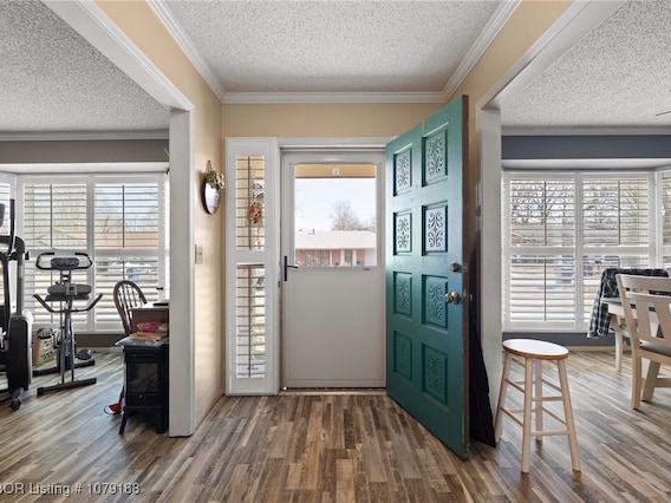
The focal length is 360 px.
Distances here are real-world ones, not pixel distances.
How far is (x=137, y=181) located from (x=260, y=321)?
2674 millimetres

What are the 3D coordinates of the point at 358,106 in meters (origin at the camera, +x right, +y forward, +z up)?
(0.20, 3.10, 1.25)

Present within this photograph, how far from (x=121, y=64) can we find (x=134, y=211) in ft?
9.73

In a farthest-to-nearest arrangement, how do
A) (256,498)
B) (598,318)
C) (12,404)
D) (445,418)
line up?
(598,318)
(12,404)
(445,418)
(256,498)

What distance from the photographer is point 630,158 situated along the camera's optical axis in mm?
4039

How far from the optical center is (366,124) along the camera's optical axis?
10.2 feet

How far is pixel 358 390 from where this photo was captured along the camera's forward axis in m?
3.16

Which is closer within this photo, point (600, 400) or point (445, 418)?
point (445, 418)

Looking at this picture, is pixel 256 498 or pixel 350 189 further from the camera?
pixel 350 189

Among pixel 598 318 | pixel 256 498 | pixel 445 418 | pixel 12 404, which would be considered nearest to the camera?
pixel 256 498

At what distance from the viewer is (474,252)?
248cm

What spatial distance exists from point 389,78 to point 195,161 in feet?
5.33

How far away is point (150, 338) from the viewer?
96.2 inches

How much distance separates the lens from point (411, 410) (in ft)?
8.59

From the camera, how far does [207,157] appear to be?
107 inches

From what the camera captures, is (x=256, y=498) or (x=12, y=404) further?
(x=12, y=404)

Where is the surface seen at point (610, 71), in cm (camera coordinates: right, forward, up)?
(210, 274, 137)

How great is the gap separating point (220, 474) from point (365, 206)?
7.51 feet

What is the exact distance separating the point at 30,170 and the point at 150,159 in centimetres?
157

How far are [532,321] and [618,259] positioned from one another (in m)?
1.29

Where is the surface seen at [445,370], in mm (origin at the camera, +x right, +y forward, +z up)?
(692, 2246, -744)

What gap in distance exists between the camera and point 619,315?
342 centimetres

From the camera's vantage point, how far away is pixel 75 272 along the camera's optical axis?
4.35 meters
